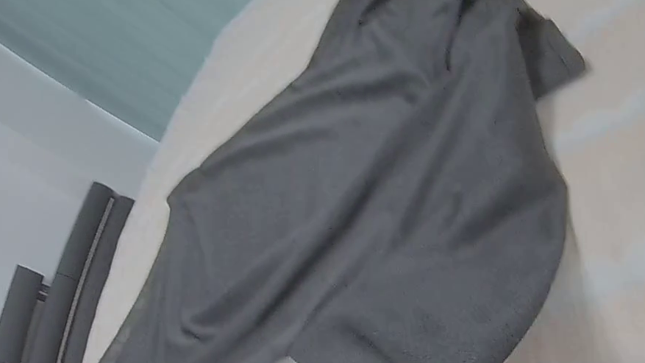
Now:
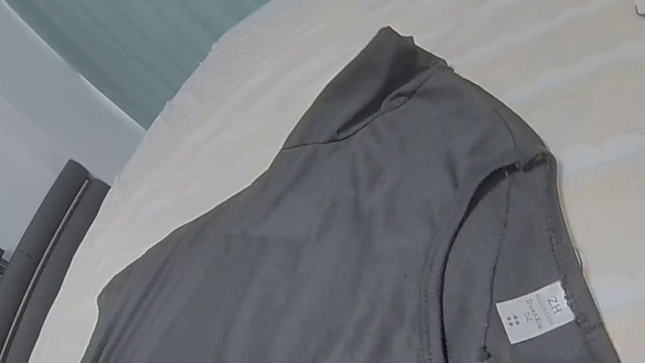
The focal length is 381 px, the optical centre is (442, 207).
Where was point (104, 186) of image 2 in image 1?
[129, 200]
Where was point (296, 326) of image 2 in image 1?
[343, 145]
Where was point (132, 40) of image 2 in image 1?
[134, 58]
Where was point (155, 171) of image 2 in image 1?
[189, 141]
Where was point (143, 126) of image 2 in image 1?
[156, 137]
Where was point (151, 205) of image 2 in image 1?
[194, 161]
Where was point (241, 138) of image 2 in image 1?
[268, 77]
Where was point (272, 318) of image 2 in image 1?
[323, 151]
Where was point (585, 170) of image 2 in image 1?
out of view
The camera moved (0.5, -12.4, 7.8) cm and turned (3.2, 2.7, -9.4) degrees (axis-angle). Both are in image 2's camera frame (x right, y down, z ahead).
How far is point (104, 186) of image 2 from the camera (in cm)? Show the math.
Same point in image 1: (129, 200)
Lens distortion: too large to triangulate
Depth by eye ≈ 182.1 cm
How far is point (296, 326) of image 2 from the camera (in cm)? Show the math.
Same point in image 1: (343, 145)
Lens distortion: too large to triangulate
Depth by eye ≈ 22.8 cm
